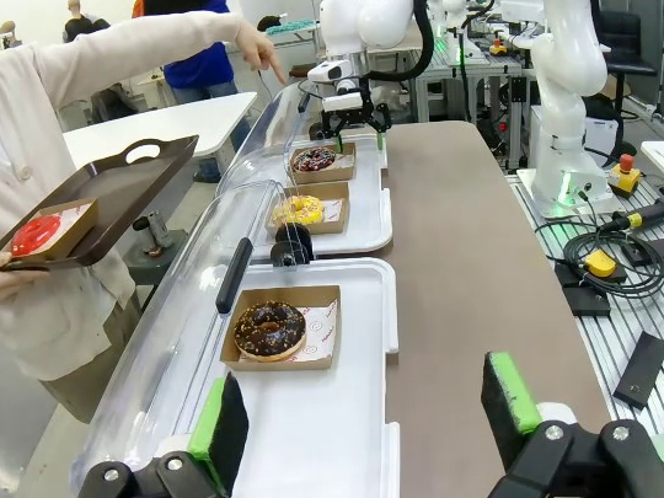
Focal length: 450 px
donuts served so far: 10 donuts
<question>Range to the dark chocolate donut at pixel (x=269, y=328)?</question>
<answer>21.9 inches</answer>
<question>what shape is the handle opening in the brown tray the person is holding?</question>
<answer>it's a rounded, elongated oval.</answer>
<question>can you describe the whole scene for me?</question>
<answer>a robot gripper with green and black fingers hangs over a counter where donuts in cardboard trays sit on white trays beside a clear cover. a person on the left holds a brown tray with a red donut and points toward the display. white robot arms, cables and lab equipment fill the background.</answer>
<question>Need to know if pixel (x=41, y=17) is further from the camera than pixel (x=632, y=319).</question>
<answer>Yes</answer>
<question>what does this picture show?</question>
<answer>it shows a donut display in a robotics lab, with a person holding a tray and pointing while robot arms stand nearby.</answer>
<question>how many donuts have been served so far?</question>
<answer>10 donuts</answer>
<question>Range to pixel (x=10, y=219)?</question>
<answer>20.1 inches</answer>
